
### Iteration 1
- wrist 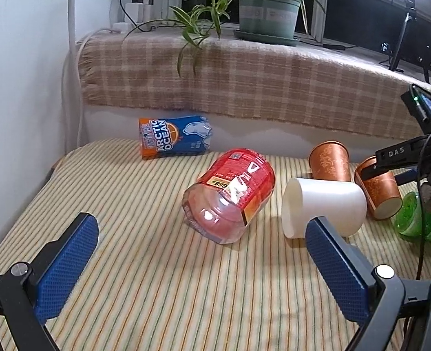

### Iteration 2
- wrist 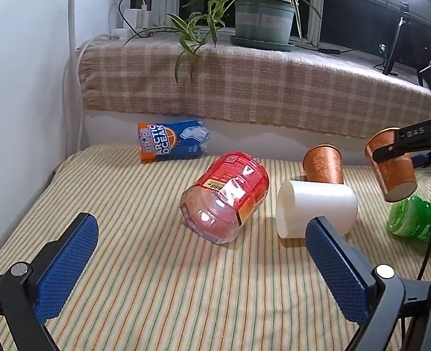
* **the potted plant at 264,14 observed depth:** 425 millimetres
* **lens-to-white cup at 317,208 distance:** 273 millimetres
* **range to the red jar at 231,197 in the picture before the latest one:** 247 millimetres
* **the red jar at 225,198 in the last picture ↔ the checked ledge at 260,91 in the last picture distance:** 246 millimetres
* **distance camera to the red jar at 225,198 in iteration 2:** 259 millimetres
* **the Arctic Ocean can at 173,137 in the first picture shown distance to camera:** 404 millimetres
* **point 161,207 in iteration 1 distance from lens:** 327 millimetres
